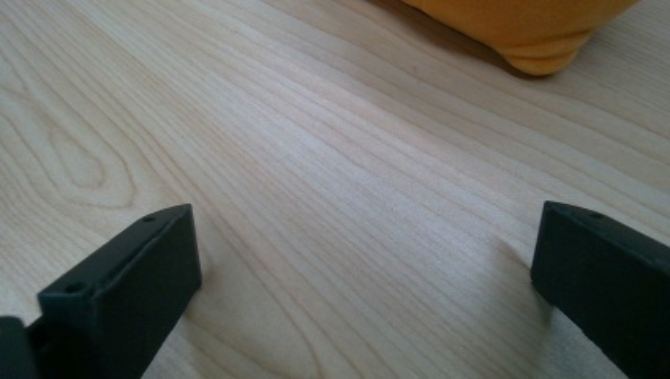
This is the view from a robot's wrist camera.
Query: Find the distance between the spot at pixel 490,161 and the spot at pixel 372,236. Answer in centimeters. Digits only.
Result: 5
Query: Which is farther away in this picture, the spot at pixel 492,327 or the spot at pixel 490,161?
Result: spot at pixel 490,161
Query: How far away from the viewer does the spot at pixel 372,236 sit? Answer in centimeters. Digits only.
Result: 10
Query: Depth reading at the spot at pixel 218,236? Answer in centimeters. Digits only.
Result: 10
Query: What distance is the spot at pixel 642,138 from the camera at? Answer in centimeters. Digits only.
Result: 12
